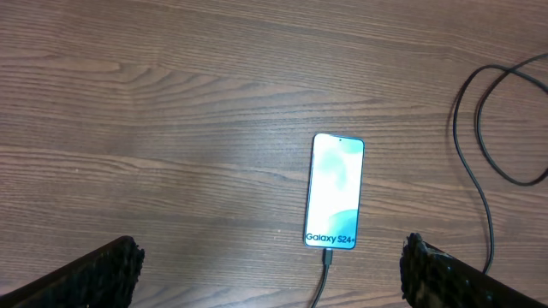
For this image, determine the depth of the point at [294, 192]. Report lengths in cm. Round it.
40 centimetres
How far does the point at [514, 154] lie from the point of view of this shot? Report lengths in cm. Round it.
45 centimetres
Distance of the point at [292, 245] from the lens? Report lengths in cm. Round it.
39 centimetres
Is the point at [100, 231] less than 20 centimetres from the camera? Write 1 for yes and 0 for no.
0
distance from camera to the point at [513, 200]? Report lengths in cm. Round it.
45 centimetres
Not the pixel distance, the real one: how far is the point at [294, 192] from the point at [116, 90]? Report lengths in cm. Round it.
28 centimetres
